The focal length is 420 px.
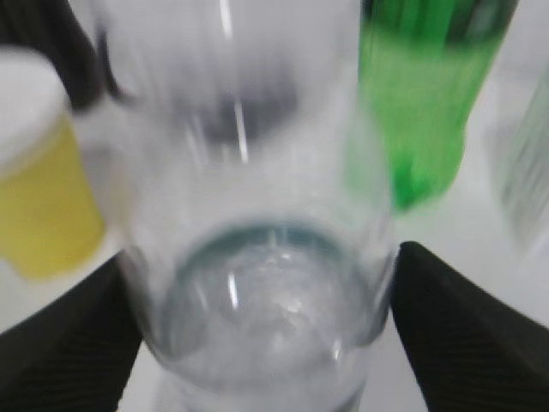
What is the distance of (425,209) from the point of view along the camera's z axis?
0.224m

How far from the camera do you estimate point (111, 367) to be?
98mm

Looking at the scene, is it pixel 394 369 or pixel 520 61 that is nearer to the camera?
pixel 394 369

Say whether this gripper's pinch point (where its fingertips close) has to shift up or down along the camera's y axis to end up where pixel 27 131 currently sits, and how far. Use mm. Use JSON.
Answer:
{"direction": "up", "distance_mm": 47}

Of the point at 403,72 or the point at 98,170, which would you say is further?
the point at 98,170

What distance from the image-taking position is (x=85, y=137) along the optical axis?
28.7 cm

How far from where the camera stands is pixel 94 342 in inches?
3.53

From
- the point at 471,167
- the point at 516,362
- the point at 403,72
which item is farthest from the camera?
the point at 471,167

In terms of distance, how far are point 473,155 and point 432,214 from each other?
0.168 feet

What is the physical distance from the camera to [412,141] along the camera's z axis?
188 millimetres

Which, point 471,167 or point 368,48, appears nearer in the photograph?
point 368,48

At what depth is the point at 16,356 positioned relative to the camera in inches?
2.76

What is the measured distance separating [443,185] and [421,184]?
0.012 m

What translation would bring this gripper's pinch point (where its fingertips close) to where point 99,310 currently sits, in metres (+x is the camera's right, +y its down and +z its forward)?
(-0.037, 0.000, -0.029)

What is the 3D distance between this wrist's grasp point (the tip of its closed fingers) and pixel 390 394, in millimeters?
80

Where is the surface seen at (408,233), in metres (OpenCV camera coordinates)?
(0.068, 0.022, 0.216)

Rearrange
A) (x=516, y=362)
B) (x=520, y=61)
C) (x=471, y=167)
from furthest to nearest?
1. (x=520, y=61)
2. (x=471, y=167)
3. (x=516, y=362)

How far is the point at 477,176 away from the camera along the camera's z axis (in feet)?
0.772

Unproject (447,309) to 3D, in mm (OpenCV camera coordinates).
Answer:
(36, 25, 89)

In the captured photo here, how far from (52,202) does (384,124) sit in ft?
0.487

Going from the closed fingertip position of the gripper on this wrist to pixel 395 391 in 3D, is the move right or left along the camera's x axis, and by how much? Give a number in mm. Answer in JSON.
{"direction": "right", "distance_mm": 47}

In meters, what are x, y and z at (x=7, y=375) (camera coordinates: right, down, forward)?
(-0.041, 0.028, 0.064)

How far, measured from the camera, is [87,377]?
0.086 meters

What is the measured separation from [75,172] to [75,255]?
0.043 meters

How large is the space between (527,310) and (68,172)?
0.680ft

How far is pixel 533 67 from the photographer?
1.016 feet

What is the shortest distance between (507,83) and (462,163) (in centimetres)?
9.1
